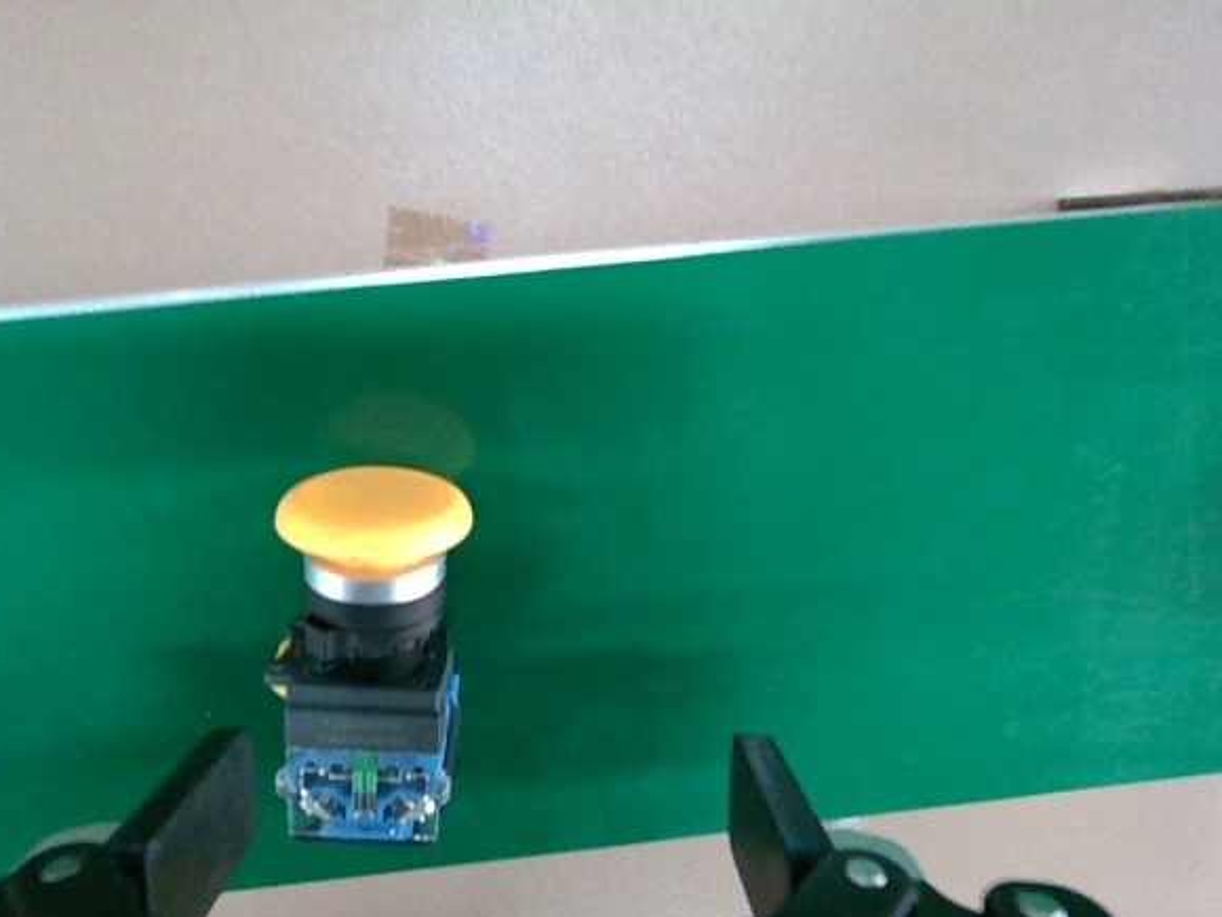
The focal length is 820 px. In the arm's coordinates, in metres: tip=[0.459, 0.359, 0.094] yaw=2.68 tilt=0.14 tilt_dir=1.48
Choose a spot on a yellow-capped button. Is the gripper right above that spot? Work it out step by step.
Yellow-capped button: pixel (376, 523)
Spot straight below the gripper: (499, 675)
Offset right in the picture ≈ -0.022 m
Offset up in the picture ≈ 0.048 m
Picture right, in the arm's axes = (cos(yaw), sin(yaw)) = (cos(2.68), sin(2.68)) = (-0.895, 0.445)
Picture up, in the arm's axes = (-sin(yaw), cos(yaw)) = (-0.445, -0.895)
Move = offset right * picture right + offset up * picture up = -0.022 * (-0.895, 0.445) + 0.048 * (-0.445, -0.895) = (-0.002, -0.053) m
Goal = tip + move = (0.459, 0.359) + (-0.002, -0.053) = (0.457, 0.306) m
Length of the move = sqrt((-0.002)^2 + (-0.053)^2) = 0.053 m
Lined up (within 0.02 m)? 0.053 >= 0.02, so no
